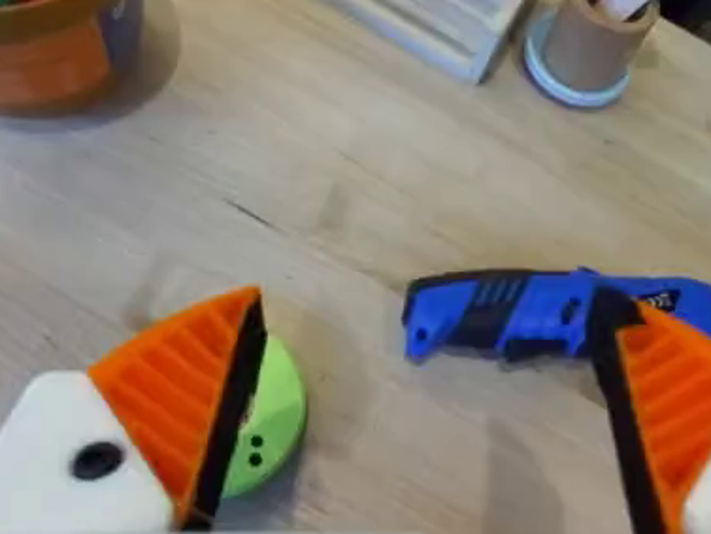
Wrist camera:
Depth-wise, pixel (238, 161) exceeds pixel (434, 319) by 5.5 cm.
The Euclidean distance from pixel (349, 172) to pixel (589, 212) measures 15.8 cm.
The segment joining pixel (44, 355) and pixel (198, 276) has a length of 8.4 cm.
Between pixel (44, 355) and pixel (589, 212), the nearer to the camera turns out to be pixel (44, 355).
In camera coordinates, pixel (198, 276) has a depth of 38.4 cm.
